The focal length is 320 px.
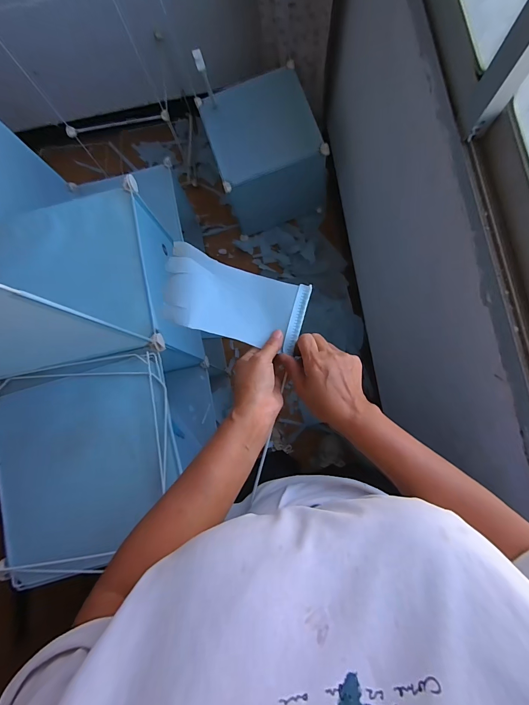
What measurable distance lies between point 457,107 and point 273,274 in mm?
935

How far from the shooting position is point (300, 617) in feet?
0.594

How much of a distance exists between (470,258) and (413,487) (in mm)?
393

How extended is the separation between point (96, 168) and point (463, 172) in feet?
5.227

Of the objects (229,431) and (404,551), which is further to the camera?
(229,431)

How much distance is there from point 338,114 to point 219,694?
1464mm

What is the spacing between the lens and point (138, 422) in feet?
2.038

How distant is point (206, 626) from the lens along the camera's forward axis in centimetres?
18.1

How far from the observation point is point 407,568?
192 millimetres

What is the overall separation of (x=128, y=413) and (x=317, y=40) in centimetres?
126.3

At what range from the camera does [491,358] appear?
502 millimetres

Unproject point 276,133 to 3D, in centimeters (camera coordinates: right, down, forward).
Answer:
(4.2, -76.0, 110.3)

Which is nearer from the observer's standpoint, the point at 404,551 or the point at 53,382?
the point at 404,551

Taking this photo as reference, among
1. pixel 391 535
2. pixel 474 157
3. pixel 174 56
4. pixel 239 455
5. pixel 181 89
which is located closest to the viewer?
pixel 391 535

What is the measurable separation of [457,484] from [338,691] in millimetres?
226

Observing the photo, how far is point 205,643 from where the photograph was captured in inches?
6.85

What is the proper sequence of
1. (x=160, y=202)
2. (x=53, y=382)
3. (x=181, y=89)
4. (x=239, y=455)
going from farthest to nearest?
1. (x=181, y=89)
2. (x=160, y=202)
3. (x=53, y=382)
4. (x=239, y=455)

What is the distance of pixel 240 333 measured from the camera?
0.403 meters

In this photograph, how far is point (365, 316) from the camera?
1.237 m

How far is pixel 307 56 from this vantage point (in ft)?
3.521

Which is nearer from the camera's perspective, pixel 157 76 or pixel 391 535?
pixel 391 535

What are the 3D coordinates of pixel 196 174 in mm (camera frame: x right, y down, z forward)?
(-312, -822, 1468)

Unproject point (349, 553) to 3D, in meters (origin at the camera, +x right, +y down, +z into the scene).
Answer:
(0.055, 0.130, 0.208)
